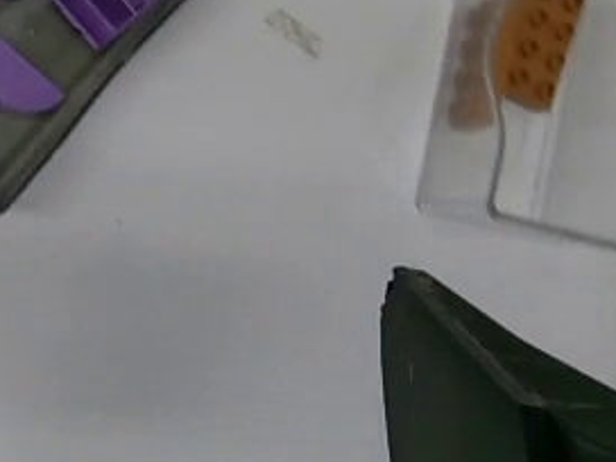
viewer distance to the point at (399, 349): 14 centimetres.
viewer distance to the point at (132, 114): 39 centimetres.
viewer distance to the point at (349, 390): 44 centimetres.
viewer distance to the point at (107, 270): 39 centimetres.
viewer distance to the point at (121, 16): 35 centimetres.
viewer distance to the point at (60, 96): 34 centimetres.
depth reading for the point at (571, 401): 10 centimetres.
straight-line distance the point at (121, 16) to the point at (571, 401): 29 centimetres.
